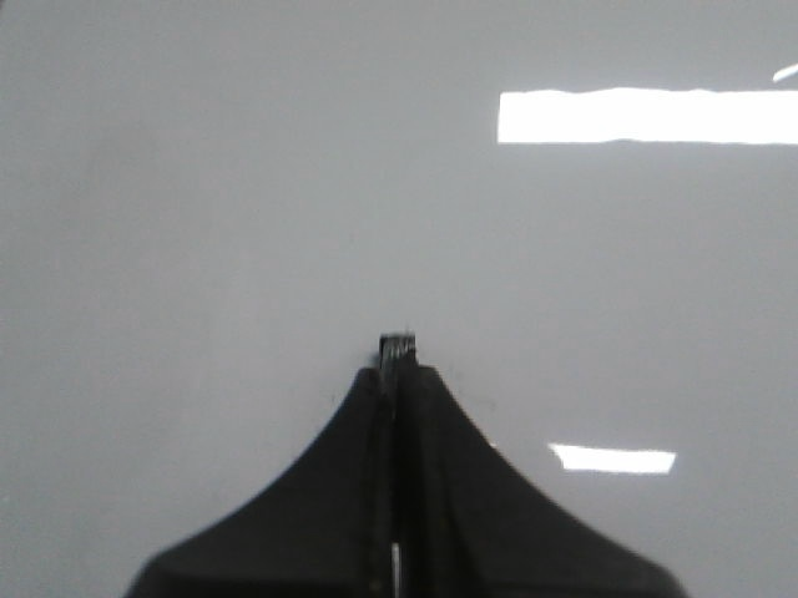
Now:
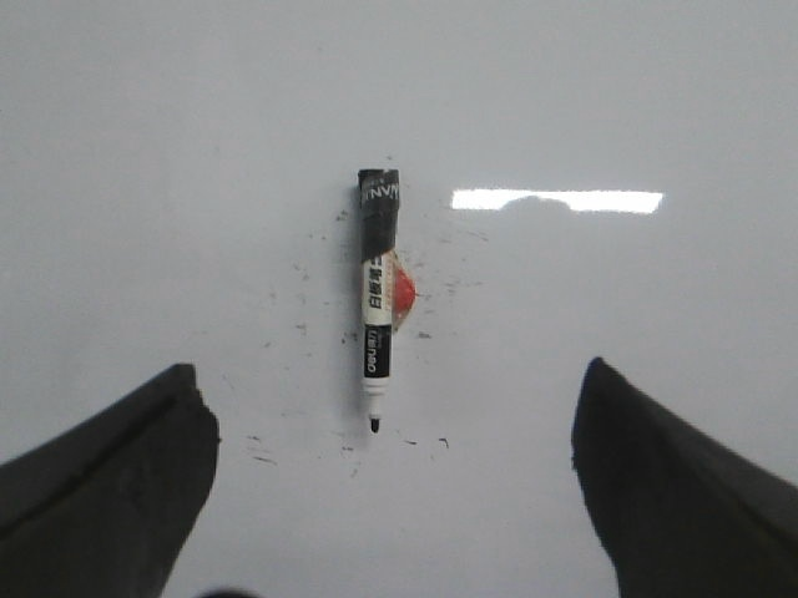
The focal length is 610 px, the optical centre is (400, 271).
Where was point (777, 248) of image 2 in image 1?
[761, 426]
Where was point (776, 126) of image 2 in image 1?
[738, 319]
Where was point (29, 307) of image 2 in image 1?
[65, 463]
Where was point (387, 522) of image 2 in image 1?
out of view
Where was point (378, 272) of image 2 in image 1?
hidden
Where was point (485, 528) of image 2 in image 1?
out of view
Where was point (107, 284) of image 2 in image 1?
[143, 443]
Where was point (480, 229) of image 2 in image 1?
[488, 400]
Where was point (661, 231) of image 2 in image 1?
[652, 407]
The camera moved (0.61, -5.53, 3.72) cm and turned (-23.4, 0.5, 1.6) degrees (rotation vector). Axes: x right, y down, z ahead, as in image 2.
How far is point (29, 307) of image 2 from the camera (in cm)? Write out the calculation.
Match in image 1: (65, 463)
Lens distortion: small
Corrected for the turn = (65, 463) rotated by (23.4, -0.5, -1.6) degrees = (75, 217)
Disparity in y = 217 - 307 = -90 px
Pixels from centre = 217 - 271 = -54 px
Depth = (focal length · move down - pixels from centre · move ahead) / disparity = (610 · (-5.53) - (-54) · 3.72) / (-90) = (-3373.3 - (-200.88)) / (-90) = -3172.42 / (-90) = 35.2 cm
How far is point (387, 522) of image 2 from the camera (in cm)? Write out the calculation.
Match in image 1: out of view, so can't triangulate
Depth by eye ≈ 35.0 cm
